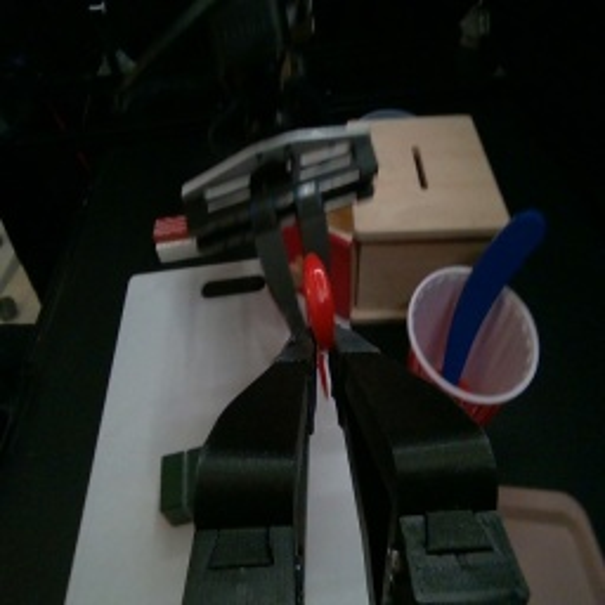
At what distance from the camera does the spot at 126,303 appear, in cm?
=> 44.8
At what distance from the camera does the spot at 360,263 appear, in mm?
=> 363
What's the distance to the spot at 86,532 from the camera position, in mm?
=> 320
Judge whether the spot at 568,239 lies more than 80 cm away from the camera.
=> No.
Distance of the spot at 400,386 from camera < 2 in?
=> No.
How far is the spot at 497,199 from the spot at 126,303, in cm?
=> 41.8
